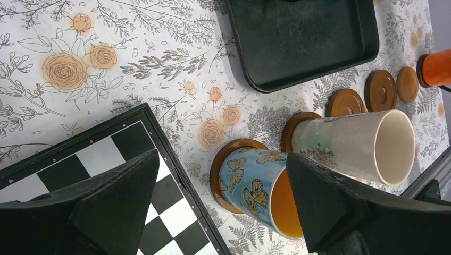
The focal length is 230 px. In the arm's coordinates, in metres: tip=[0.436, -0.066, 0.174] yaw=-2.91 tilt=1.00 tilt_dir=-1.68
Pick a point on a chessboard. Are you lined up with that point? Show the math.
Chessboard: at (80, 170)
Going straight down, the gripper lands at: (170, 149)
Offset right in the image ≈ -0.092 m
Offset up in the image ≈ -0.019 m
Image right, in the arm's axes = (cos(yaw), sin(yaw)) = (cos(-2.91), sin(-2.91)) = (-0.973, -0.230)
Image up, in the arm's axes = (-sin(yaw), cos(yaw)) = (0.230, -0.973)
Move = offset right · image right + offset up · image up = -0.092 · (-0.973, -0.230) + (-0.019) · (0.230, -0.973) = (0.085, 0.040) m
New position = tip + move = (0.436, -0.066) + (0.085, 0.040) = (0.521, -0.026) m
Distance to move = √(0.085² + 0.040²) = 0.094 m
Lined up (within 0.02 m)? 0.094 ≥ 0.02, so no
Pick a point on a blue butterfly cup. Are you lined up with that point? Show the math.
Blue butterfly cup: at (260, 188)
Going straight down, the gripper lands at: (170, 149)
Offset right in the image ≈ 0.067 m
Offset up in the image ≈ -0.036 m
Image right, in the arm's axes = (cos(yaw), sin(yaw)) = (cos(-2.91), sin(-2.91)) = (-0.973, -0.230)
Image up, in the arm's axes = (-sin(yaw), cos(yaw)) = (0.230, -0.973)
Move = offset right · image right + offset up · image up = 0.067 · (-0.973, -0.230) + (-0.036) · (0.230, -0.973) = (-0.073, 0.020) m
New position = tip + move = (0.436, -0.066) + (-0.073, 0.020) = (0.363, -0.046) m
Distance to move = √((-0.073)² + 0.020²) = 0.076 m
Lined up (within 0.02 m)? 0.076 ≥ 0.02, so no
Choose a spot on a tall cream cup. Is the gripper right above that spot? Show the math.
Tall cream cup: at (353, 143)
Going straight down, the gripper lands at: (170, 149)
Offset right in the image ≈ 0.195 m
Offset up in the image ≈ 0.007 m
Image right, in the arm's axes = (cos(yaw), sin(yaw)) = (cos(-2.91), sin(-2.91)) = (-0.973, -0.230)
Image up, in the arm's axes = (-sin(yaw), cos(yaw)) = (0.230, -0.973)
Move = offset right · image right + offset up · image up = 0.195 · (-0.973, -0.230) + 0.007 · (0.230, -0.973) = (-0.188, -0.052) m
New position = tip + move = (0.436, -0.066) + (-0.188, -0.052) = (0.248, -0.118) m
Distance to move = √((-0.188)² + (-0.052)²) = 0.195 m
Lined up (within 0.02 m)? 0.195 ≥ 0.02, so no
